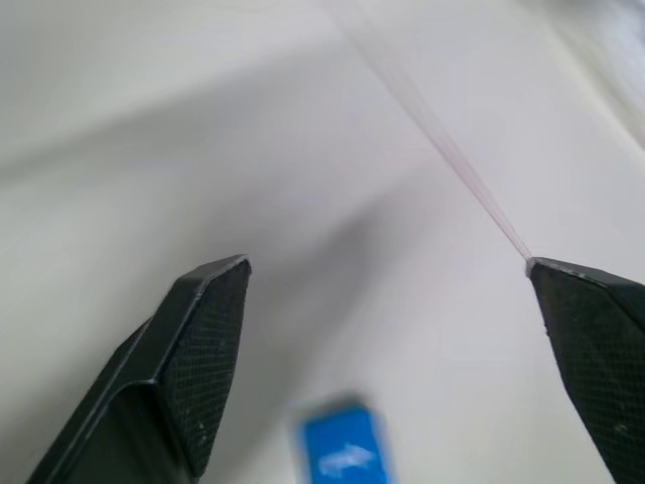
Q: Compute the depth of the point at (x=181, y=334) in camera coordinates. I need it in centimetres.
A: It's 6.3 cm away.
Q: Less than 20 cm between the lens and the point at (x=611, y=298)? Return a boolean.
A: True
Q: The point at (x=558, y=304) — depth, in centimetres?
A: 8.6 cm or so.
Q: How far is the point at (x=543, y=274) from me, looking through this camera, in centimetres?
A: It's roughly 9.3 cm from the lens.
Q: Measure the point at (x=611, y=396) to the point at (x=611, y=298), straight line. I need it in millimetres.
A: Estimated: 18 mm.
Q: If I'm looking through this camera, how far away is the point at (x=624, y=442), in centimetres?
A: Somewhere near 6.8 cm.
